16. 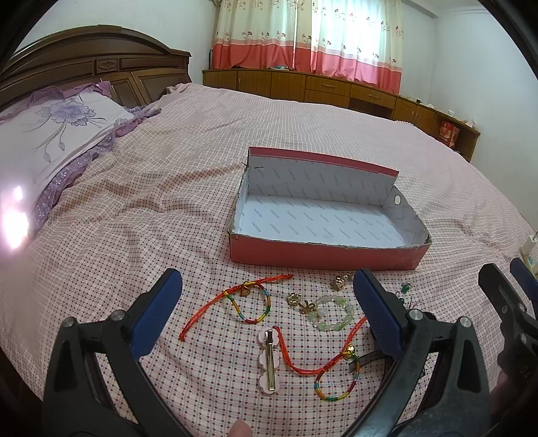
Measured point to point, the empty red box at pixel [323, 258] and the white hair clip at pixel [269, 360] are 4.8 inches apart.
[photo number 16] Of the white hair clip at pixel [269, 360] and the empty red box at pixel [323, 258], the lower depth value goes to the white hair clip.
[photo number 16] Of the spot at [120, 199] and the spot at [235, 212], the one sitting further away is the spot at [120, 199].
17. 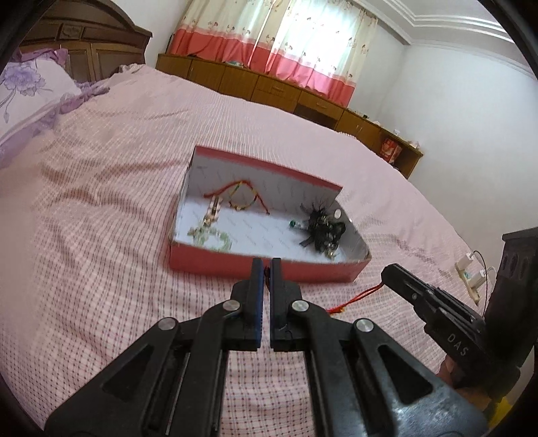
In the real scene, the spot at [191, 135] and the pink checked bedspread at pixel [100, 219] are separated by 14.2 inches, point to point.
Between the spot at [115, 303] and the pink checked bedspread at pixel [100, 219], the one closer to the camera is the spot at [115, 303].
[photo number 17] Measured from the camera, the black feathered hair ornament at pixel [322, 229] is 12.8 inches away.
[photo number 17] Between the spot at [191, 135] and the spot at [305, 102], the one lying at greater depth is the spot at [305, 102].
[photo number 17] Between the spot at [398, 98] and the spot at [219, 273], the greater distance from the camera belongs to the spot at [398, 98].
